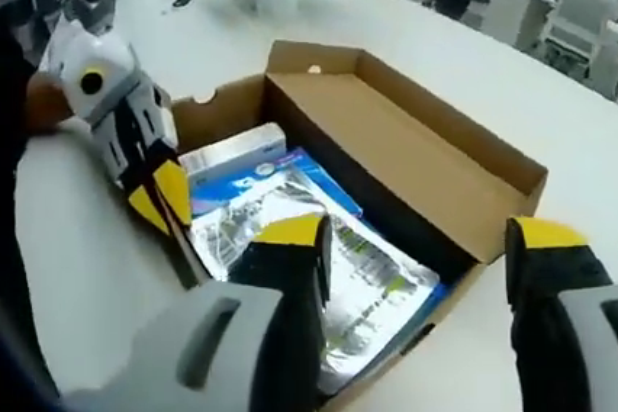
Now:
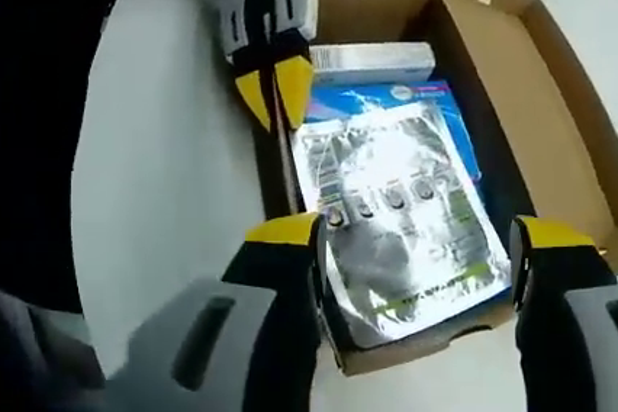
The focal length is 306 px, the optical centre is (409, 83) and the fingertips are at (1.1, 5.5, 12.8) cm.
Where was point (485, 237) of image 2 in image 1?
[387, 255]
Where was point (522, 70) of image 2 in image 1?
[367, 113]
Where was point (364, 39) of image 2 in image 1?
[220, 138]
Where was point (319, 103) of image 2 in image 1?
[200, 199]
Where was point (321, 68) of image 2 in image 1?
[192, 171]
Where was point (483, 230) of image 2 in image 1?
[383, 251]
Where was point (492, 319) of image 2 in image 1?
[433, 318]
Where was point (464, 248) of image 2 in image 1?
[372, 271]
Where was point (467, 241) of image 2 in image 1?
[372, 264]
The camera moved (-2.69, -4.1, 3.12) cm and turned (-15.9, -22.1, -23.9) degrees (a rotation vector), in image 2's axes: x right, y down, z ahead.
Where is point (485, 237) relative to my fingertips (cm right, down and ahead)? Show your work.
Same point in image 1: (387, 255)
Lens distortion: noticeable, but triangulation still works here
Without the rotation = (387, 255) rotated by (15.9, 22.1, 23.9) degrees = (455, 161)
Disparity in y = 161 − 237 = -76 px
Pixels from centre = 161 − 83 = 78 px
Depth = (focal length × move down − pixels from centre × move ahead) ÷ disparity = (306 × (-4.1) − 78 × 3.12) ÷ (-76) = (-1254.6 − 243.36) ÷ (-76) = -1497.96 ÷ (-76) = 19.7 cm
Right of the camera ≈ 5.5 cm
Down from the camera ≈ 11.2 cm
From the fingertips = (right, down, depth) − fingertips = (5.5, 11.2, 19.7) − (1.1, 5.5, 12.8) = (4.4, 5.7, 6.9) cm
If I closed now, would that point be between the fingertips? no
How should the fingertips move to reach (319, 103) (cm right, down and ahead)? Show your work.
Same point in image 1: (200, 199)
Lens distortion: too large to triangulate
Estimated depth ≈ 21.9 cm
Right of the camera ≈ -6.6 cm
Down from the camera ≈ 1.5 cm
From the fingertips = (right, down, depth) − fingertips = (-6.6, 1.5, 21.9) − (1.1, 5.5, 12.8) = (-7.7, -4.0, 9.1) cm
If I closed now, would that point be between the fingertips? no
